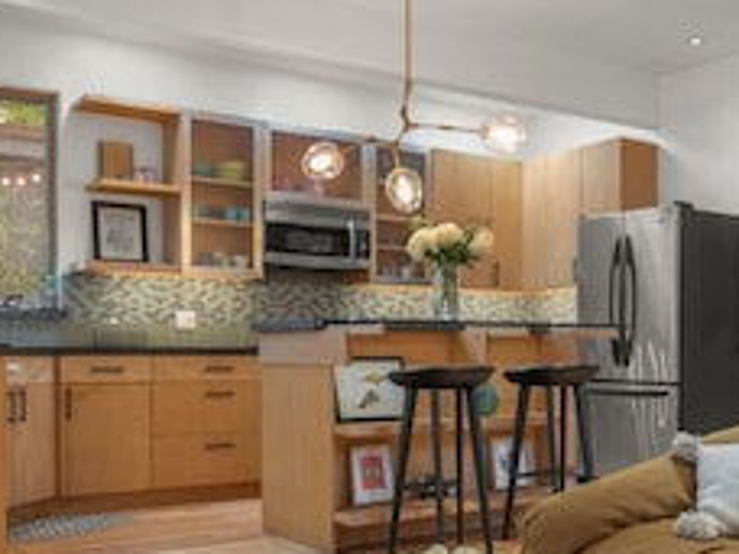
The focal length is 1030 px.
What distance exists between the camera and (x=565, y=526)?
8.83ft

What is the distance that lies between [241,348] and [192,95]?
1.67m

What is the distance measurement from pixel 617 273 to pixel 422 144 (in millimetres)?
2161

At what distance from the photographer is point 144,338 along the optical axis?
6985 millimetres

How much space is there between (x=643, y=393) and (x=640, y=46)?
2087mm

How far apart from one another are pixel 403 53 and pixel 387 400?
202 centimetres

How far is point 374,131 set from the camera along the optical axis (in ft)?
25.4

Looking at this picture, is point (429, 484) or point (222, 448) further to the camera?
point (222, 448)

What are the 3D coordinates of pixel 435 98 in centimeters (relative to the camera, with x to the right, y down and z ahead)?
(52, -128, 780)

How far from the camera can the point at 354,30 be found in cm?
574

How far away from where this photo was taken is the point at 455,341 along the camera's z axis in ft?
16.4

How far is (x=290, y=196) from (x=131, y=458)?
195 centimetres

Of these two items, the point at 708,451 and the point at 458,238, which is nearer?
the point at 708,451

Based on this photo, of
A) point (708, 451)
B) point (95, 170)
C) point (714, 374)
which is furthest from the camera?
point (95, 170)

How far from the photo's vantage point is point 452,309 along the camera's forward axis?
202 inches

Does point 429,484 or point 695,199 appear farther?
point 695,199

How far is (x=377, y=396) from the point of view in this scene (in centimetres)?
483

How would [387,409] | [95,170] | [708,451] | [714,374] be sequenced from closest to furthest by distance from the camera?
[708,451]
[387,409]
[714,374]
[95,170]

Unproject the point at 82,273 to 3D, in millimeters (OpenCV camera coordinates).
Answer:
(-1667, 16, 6841)

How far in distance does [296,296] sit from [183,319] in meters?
0.76

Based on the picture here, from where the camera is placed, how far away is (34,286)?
267 inches

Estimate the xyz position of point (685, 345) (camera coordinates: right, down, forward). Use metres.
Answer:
(1.78, 0.37, 5.64)

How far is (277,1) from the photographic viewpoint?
5570 mm
